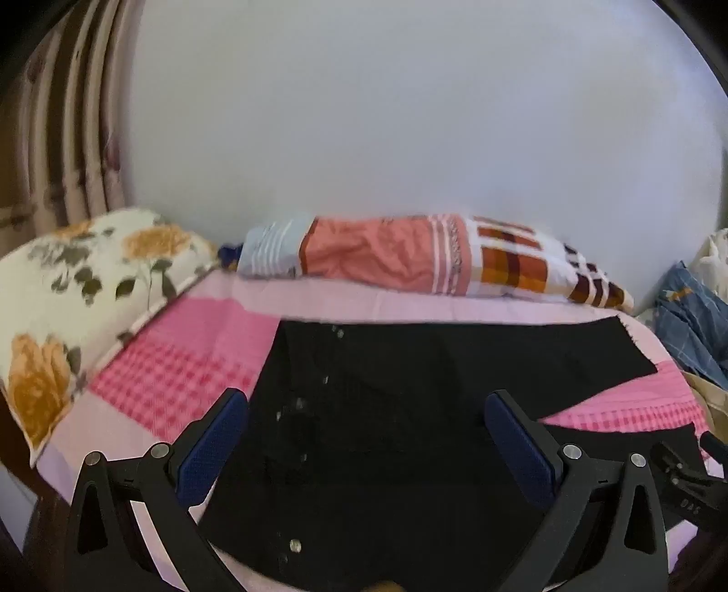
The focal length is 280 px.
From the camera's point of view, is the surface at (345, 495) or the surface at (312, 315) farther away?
I'd go with the surface at (312, 315).
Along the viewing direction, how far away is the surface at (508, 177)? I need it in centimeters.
Maybe 54.7cm.
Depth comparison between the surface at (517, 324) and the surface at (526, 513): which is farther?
the surface at (517, 324)
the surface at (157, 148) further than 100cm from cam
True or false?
false
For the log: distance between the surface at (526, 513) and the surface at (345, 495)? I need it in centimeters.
About 18.6cm.
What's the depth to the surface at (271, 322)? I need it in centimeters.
Roughly 45.6cm from the viewpoint.
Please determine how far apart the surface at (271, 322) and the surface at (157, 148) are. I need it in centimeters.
Roughly 67.0cm in a straight line.
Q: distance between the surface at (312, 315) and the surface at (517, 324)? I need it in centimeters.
Somewhere around 37.7cm.
